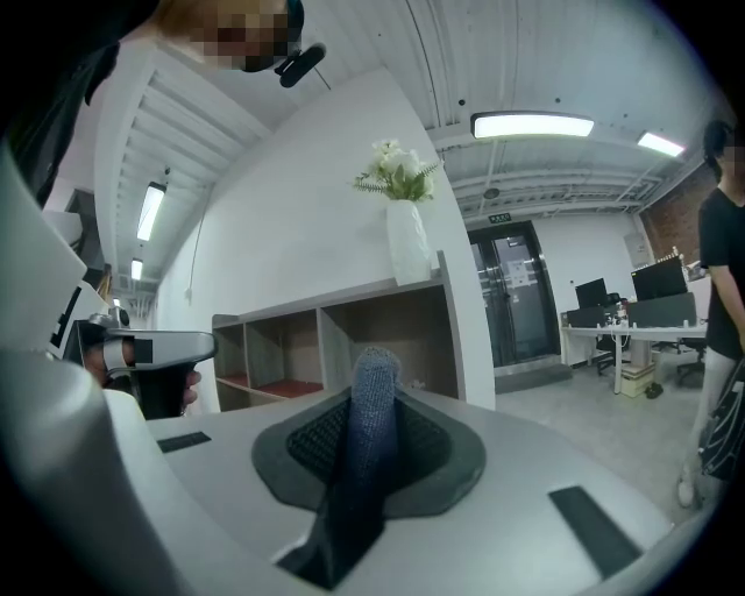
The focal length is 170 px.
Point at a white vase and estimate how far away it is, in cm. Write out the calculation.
Location: (409, 240)
Edge pixels: (389, 243), (426, 237)
Size in the image = √((426 - 389)² + (243 - 237)²) = 37 px
True size ≈ 6.8 cm
Depth = focal length · true size / size in the image = 170 · 6.8 / 37 = 31.2 cm
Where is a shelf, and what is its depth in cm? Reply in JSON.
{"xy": [349, 336], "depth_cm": 43.1}
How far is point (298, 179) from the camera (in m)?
0.637
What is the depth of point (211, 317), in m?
0.817
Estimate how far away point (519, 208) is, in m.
2.068
